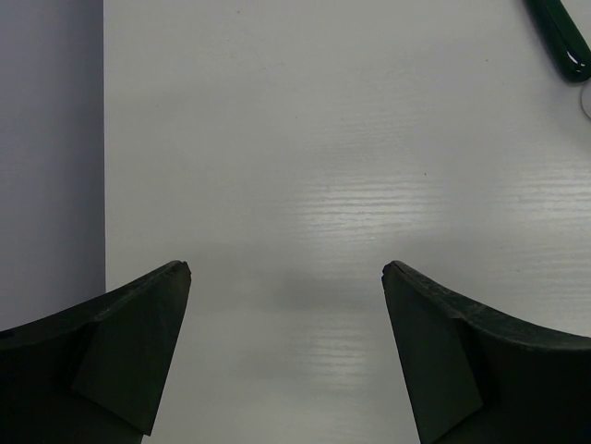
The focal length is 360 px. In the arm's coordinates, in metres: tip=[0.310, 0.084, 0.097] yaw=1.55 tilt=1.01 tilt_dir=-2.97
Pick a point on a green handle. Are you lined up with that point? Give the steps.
Green handle: pixel (565, 43)
Where the gripper would land, going straight down: (327, 264)
Gap right in the image ≈ 0.134 m
Gap up in the image ≈ 0.117 m
Image right, in the arm's axes = (cos(yaw), sin(yaw)) = (cos(1.55), sin(1.55)) = (0.021, 1.000)
Image up, in the arm's axes = (-sin(yaw), cos(yaw)) = (-1.000, 0.021)
Move = gap right × image right + gap up × image up = 0.134 × (0.021, 1.000) + 0.117 × (-1.000, 0.021) = (-0.114, 0.136) m
New position = tip + move = (0.310, 0.084) + (-0.114, 0.136) = (0.196, 0.220) m
Length of the move = √((-0.114)² + 0.136²) = 0.177 m
Lined up (within 0.02 m)? 0.177 ≥ 0.02, so no
